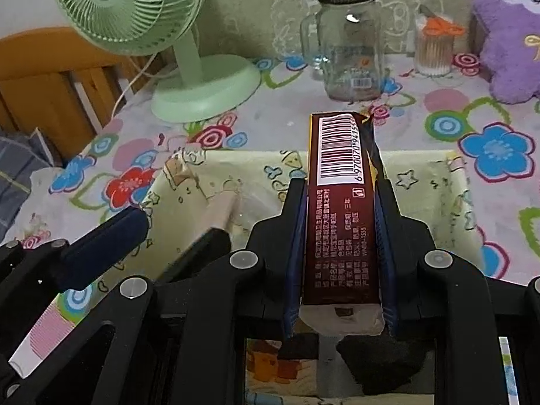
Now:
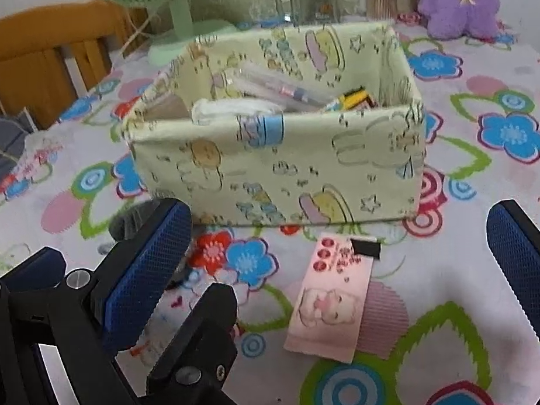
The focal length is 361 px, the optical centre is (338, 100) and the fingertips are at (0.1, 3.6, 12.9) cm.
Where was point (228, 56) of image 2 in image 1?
[224, 179]
